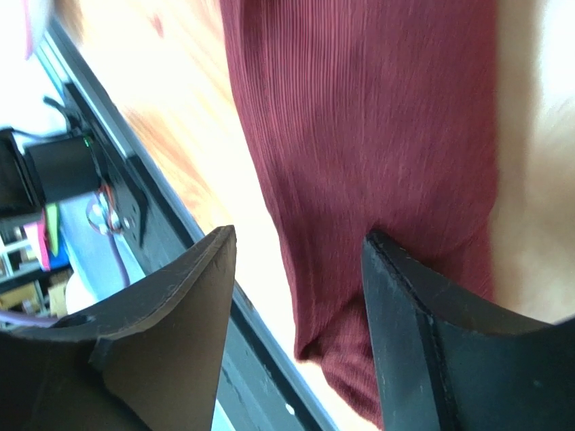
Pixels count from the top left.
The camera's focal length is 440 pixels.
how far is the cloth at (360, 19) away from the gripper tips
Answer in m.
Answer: 0.072m
